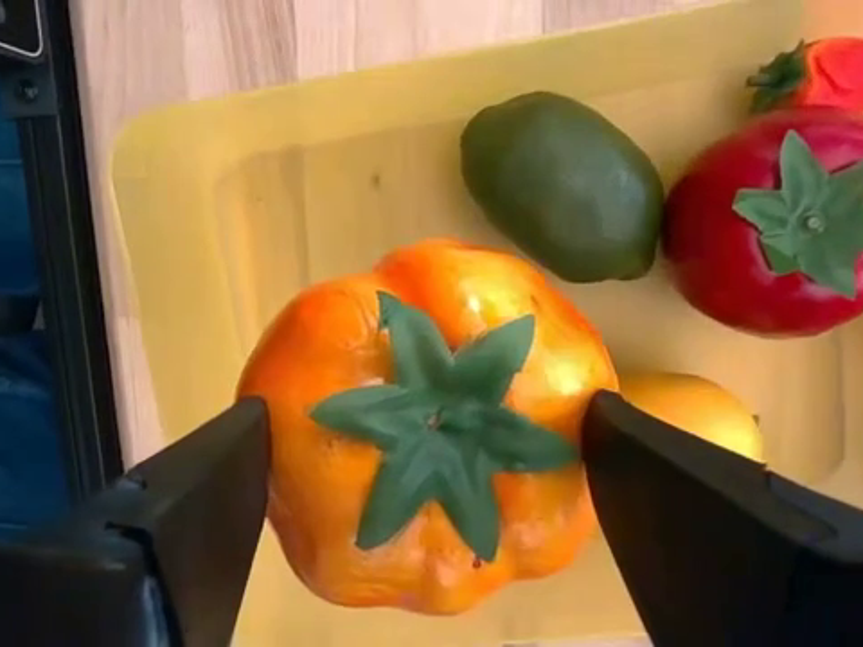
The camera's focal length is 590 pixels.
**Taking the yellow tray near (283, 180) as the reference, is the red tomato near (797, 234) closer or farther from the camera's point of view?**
Closer

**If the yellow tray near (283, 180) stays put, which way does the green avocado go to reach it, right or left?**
Left

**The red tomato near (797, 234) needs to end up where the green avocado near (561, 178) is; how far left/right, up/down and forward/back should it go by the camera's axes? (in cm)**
Left: 5.8cm; up: 2.1cm; forward: 2.2cm

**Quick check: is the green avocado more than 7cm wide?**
No

